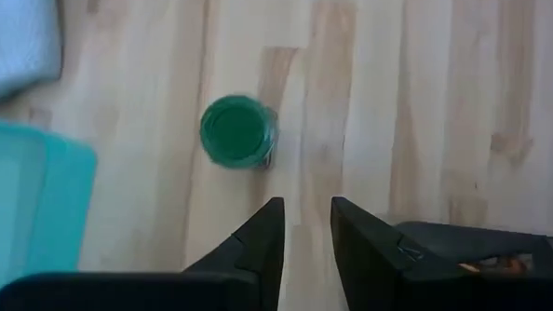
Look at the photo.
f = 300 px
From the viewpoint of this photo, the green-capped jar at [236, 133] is 7.1 in away.
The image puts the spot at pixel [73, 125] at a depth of 11.6 in.
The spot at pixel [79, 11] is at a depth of 11.8 in.
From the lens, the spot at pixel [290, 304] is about 11.0 in away.
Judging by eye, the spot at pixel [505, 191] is 10.9 in from the camera.
